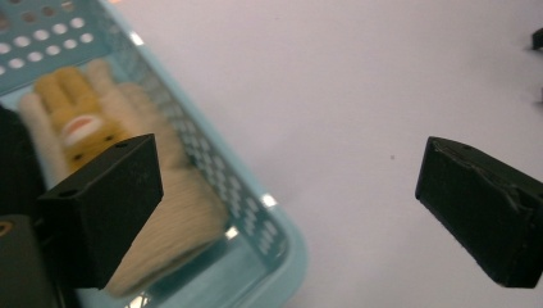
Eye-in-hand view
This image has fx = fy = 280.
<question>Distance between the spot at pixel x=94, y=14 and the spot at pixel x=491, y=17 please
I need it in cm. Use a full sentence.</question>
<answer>The vector from the spot at pixel x=94, y=14 to the spot at pixel x=491, y=17 has a length of 46.4 cm.</answer>
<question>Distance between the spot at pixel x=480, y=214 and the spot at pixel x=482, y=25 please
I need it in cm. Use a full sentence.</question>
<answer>The vector from the spot at pixel x=480, y=214 to the spot at pixel x=482, y=25 has a length of 39.9 cm.</answer>
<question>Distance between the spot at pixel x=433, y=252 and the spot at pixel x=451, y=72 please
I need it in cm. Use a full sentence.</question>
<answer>The vector from the spot at pixel x=433, y=252 to the spot at pixel x=451, y=72 has a length of 20.5 cm.</answer>
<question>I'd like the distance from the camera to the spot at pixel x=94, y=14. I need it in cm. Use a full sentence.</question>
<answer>The depth of the spot at pixel x=94, y=14 is 24.2 cm.</answer>
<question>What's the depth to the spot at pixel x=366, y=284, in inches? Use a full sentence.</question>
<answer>Looking through the camera, the spot at pixel x=366, y=284 is about 7.6 in away.</answer>
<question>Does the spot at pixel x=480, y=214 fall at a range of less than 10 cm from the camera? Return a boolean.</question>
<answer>true</answer>
